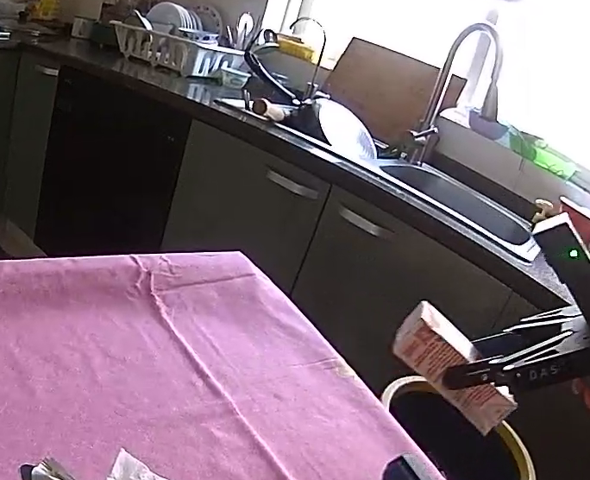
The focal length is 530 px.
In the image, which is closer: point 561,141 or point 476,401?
point 476,401

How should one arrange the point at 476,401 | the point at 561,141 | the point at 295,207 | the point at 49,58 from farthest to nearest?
the point at 49,58, the point at 561,141, the point at 295,207, the point at 476,401

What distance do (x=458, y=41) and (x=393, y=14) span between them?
418mm

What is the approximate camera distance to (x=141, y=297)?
0.51 m

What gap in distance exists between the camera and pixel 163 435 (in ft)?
1.21

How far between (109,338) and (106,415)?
0.10 meters

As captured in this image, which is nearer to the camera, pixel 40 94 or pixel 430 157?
pixel 430 157

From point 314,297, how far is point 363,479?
28.08 inches

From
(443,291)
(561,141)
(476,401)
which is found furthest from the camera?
(561,141)

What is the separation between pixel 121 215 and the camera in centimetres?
143.8

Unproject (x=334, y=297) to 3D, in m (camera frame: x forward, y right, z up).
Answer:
(1.084, 0.081, -0.115)

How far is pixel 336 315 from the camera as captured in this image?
1.09 meters

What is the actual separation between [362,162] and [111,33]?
1220 mm

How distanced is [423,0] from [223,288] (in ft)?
4.41

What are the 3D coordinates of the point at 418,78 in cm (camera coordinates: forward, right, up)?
(147.2, 37.5, 46.8)

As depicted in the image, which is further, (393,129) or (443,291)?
(393,129)

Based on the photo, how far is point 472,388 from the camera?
0.40 metres

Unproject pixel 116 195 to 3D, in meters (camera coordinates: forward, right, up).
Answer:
(1.433, -0.494, 0.132)

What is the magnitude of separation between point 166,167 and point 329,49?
0.74 metres

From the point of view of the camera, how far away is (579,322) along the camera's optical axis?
14.26 inches

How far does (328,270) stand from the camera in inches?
42.71

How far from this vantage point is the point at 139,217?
54.94 inches

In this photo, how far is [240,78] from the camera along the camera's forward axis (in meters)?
1.59
